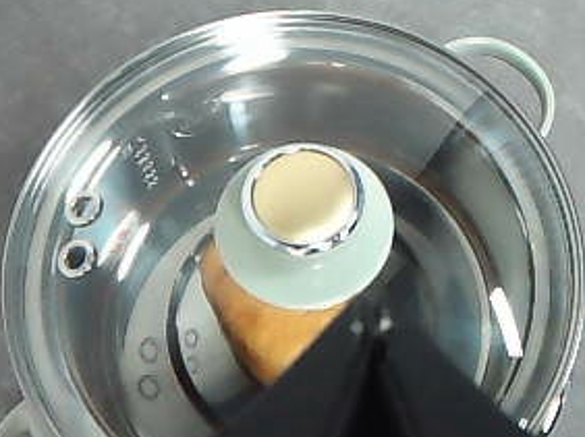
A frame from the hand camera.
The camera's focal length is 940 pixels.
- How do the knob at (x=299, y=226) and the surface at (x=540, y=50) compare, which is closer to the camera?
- The knob at (x=299, y=226).
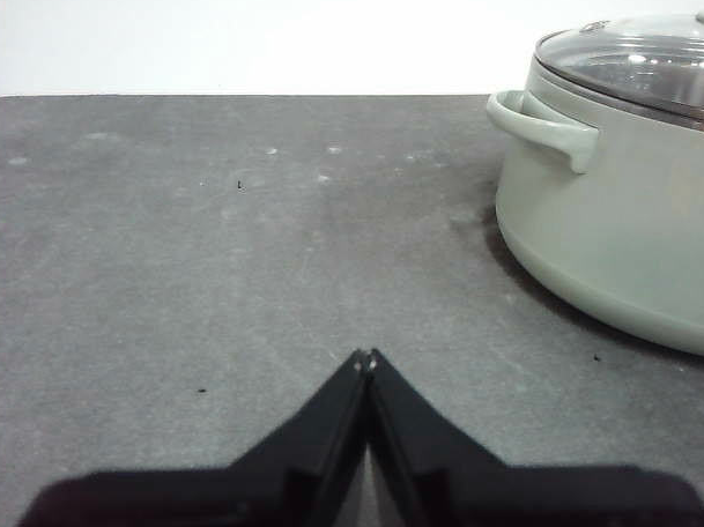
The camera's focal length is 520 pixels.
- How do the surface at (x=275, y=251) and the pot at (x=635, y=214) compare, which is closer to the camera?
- The pot at (x=635, y=214).
